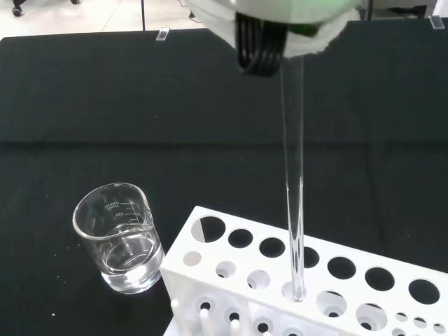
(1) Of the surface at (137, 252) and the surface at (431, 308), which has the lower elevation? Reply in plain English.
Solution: Of the surface at (137, 252) and the surface at (431, 308), the surface at (137, 252) is lower.
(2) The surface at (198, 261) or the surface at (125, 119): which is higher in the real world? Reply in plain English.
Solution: The one that's higher is the surface at (198, 261).
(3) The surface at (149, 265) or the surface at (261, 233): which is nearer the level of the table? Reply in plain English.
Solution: Of the surface at (149, 265) and the surface at (261, 233), the surface at (149, 265) is lower.
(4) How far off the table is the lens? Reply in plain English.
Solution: The camera is 394 millimeters above the table.
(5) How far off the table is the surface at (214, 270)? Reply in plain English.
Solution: Relative to the table, the height of the surface at (214, 270) is 92 millimeters.
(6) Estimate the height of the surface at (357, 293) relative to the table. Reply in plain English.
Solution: The surface at (357, 293) is 92 millimeters above the table.
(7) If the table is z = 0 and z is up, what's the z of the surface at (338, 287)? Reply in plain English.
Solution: Measured up from the table, the surface at (338, 287) is at 92 millimeters.
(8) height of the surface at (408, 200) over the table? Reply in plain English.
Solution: Measured up from the table, the surface at (408, 200) is at 0 millimeters.
